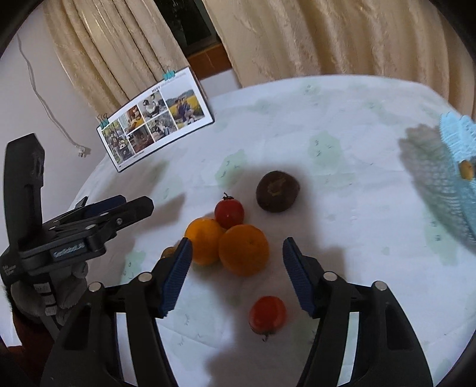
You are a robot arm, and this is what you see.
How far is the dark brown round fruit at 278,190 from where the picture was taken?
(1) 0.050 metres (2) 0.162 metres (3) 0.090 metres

2

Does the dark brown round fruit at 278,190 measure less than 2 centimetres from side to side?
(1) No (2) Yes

1

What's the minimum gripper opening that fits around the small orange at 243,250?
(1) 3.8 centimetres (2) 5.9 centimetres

1

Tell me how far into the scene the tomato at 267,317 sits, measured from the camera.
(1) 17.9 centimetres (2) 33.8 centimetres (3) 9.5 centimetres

3

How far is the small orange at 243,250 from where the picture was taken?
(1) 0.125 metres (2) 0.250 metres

1

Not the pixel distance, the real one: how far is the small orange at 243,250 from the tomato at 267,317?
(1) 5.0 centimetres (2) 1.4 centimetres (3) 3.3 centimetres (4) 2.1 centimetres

1

